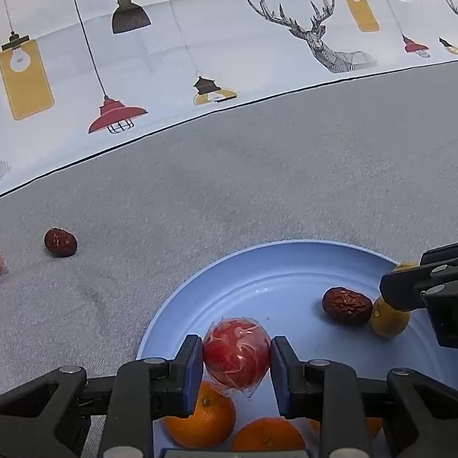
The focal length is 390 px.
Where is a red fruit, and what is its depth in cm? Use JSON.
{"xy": [237, 345], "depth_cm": 15.1}
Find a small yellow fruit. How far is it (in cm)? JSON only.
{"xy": [389, 322], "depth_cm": 22.3}
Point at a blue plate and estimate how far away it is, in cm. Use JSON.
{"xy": [277, 285], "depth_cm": 26.7}
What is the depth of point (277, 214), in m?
0.328
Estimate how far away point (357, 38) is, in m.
0.626
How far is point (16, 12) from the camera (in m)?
0.395
